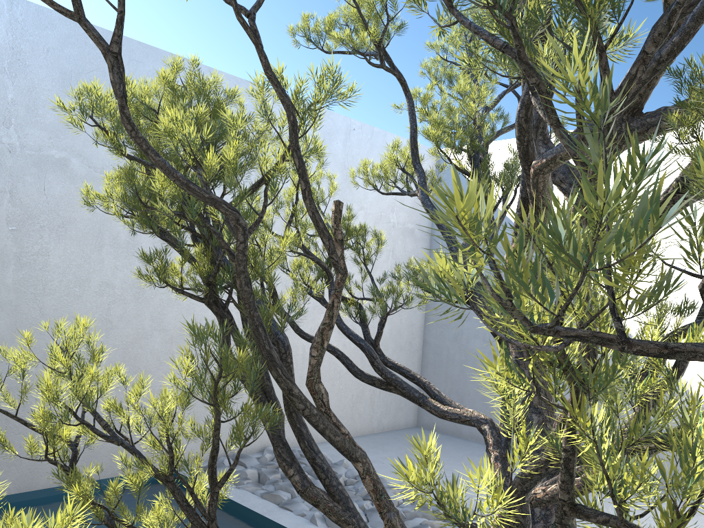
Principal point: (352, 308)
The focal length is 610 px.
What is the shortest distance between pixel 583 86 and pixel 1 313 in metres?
3.67

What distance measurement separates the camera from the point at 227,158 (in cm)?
100

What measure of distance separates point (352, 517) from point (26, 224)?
2.90m

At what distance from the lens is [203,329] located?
1.03 metres

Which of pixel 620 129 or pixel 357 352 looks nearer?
pixel 620 129

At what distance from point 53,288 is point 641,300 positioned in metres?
3.67

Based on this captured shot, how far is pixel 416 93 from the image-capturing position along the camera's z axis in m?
2.19

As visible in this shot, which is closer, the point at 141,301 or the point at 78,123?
the point at 78,123

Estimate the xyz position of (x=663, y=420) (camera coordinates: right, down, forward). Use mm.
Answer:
(348, 126, 680)

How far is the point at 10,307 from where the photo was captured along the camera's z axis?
11.1ft

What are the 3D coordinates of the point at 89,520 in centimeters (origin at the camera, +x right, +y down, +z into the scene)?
(-142, 115, 328)

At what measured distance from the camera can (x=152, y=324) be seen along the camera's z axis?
3.99 metres

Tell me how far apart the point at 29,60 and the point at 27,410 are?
1962mm

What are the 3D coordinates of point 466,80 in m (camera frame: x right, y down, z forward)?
(0.47, -0.94, 2.49)

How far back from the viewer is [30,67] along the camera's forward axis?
11.1 ft

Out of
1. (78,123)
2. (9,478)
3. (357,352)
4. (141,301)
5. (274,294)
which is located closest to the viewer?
(78,123)

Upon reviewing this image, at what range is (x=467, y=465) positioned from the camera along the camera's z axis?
4758mm

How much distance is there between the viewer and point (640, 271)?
1.12ft

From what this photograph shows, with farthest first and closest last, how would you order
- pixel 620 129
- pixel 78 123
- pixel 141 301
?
pixel 141 301
pixel 620 129
pixel 78 123

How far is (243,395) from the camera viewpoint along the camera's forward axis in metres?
4.55

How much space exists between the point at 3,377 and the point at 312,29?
258 centimetres

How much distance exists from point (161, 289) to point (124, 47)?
1512 millimetres
